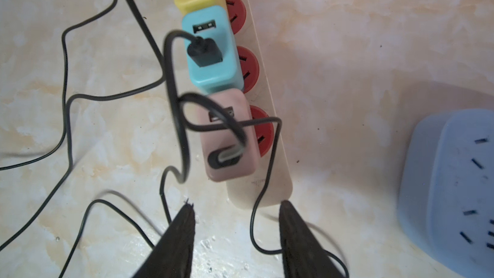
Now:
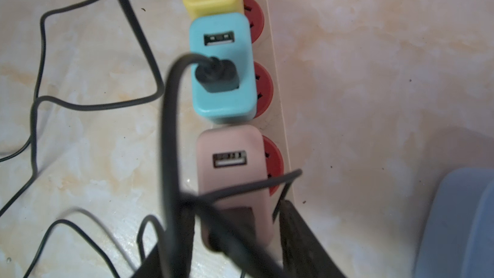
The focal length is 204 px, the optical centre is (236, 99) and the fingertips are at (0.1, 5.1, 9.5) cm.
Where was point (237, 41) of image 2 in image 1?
[218, 27]
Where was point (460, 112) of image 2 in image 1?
[428, 67]
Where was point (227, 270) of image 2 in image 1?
[239, 222]
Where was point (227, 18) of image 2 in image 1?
[209, 10]
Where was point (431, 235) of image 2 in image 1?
[407, 173]
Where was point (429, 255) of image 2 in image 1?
[407, 190]
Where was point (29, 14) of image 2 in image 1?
[49, 35]
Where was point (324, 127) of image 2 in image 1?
[309, 96]
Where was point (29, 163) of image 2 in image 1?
[65, 156]
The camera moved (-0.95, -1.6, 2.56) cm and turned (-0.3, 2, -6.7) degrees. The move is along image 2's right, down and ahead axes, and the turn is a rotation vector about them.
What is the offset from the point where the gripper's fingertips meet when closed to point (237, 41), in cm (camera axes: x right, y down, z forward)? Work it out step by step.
Match in image 1: (218, 27)
Lens distortion: small, but non-square pixels can throw off triangulation
Depth by eye: about 8.5 cm
Right of the camera: about 0.0 cm
Down from the camera: about -2.2 cm
Offset = (right, down, depth) - fingertips = (0.0, -2.2, 8.5) - (0.1, 5.1, 9.5) = (-0.1, -7.3, -1.0) cm
Would closing now pinch that exact spot? no
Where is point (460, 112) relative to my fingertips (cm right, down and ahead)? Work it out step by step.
Match in image 1: (428, 67)
Lens distortion: small
Corrected for the turn = (428, 67) rotated by (0.3, -2, 6.7) degrees = (417, 88)
Shift in x = 417 - 460 = -43 px
Pixels from centre = 417 - 236 = 181 px
Depth = (focal length * move right - pixels from centre * move ahead) / shift = (204 * (-0.95) - 181 * 2.56) / (-43) = (-193.8 - 463.36) / (-43) = -657.16 / (-43) = 15.3 cm
Right of the camera = (x - centre x) * depth / focal length = (460 - 236) * 15.3 / 204 = 16.8 cm
Down from the camera = (y - centre y) * depth / focal length = (112 - 99) * 15.3 / 204 = 1.0 cm
Offset = (right, down, depth) - fingertips = (16.8, 1.0, 15.3) - (0.1, 5.1, 9.5) = (16.7, -4.1, 5.8) cm
Would closing now pinch that exact spot? no
